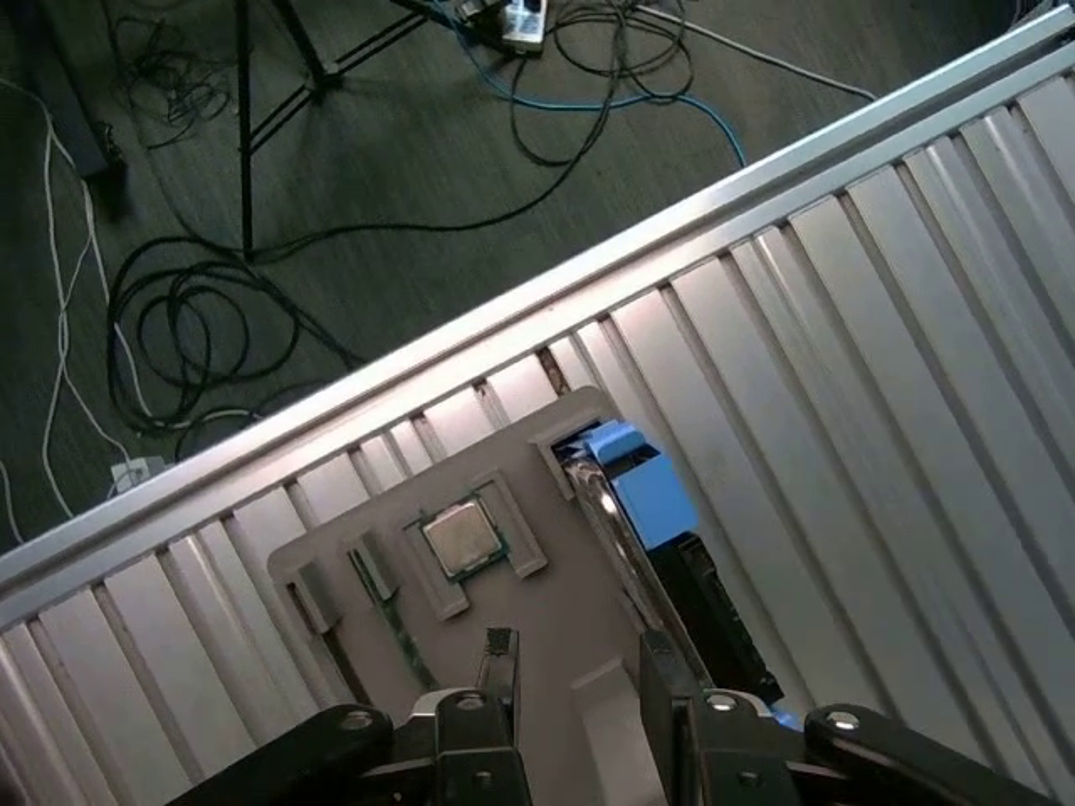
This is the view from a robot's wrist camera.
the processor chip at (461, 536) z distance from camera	35 cm
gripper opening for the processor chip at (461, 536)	3 cm
